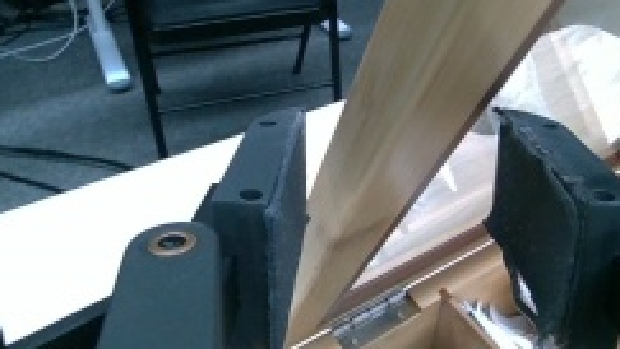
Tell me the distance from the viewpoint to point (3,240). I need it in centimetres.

37.9 centimetres.

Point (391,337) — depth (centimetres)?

23.7 centimetres or so.

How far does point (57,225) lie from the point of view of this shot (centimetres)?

It's 38.8 centimetres away.

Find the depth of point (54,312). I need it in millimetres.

It's 336 millimetres away.

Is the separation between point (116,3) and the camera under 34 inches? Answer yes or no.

no

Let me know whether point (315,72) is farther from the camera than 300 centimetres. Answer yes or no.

no

